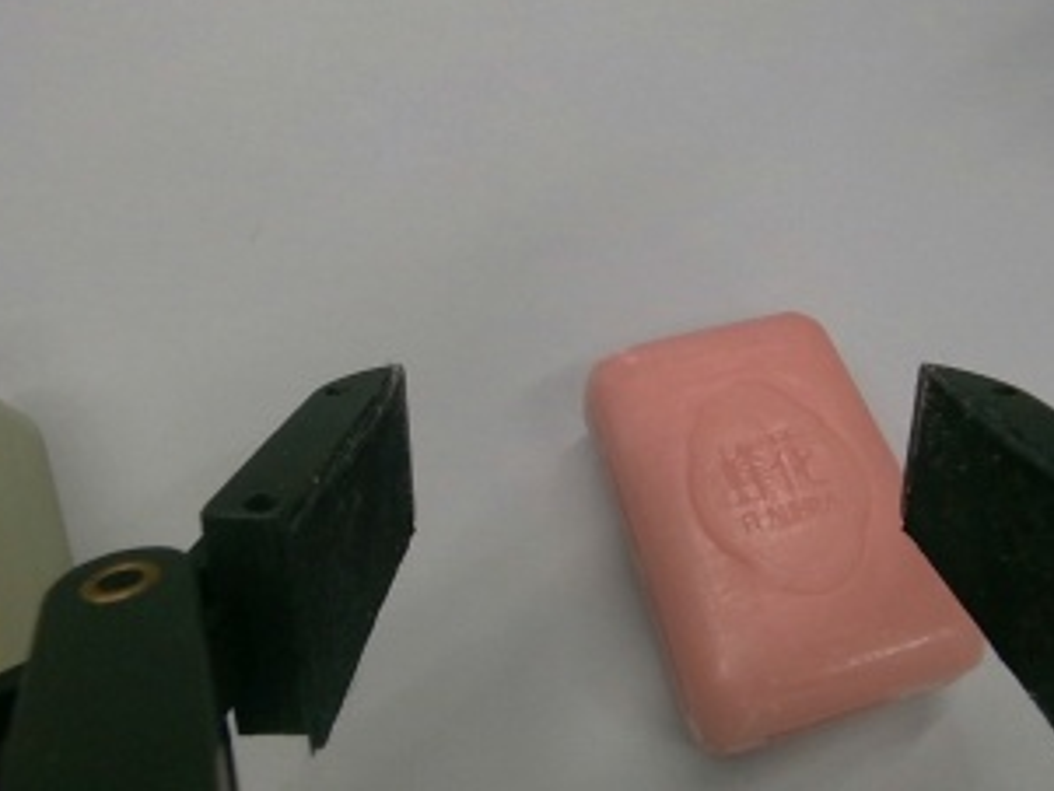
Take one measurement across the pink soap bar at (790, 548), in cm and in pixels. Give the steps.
Actual size ≈ 7.3 cm
Opposite edges: (718, 331), (845, 713)
Size in the image = √((845 − 718)² + (713 − 331)²) = 403 px
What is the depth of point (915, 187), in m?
0.22
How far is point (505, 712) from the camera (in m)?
0.14
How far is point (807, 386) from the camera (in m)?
0.15
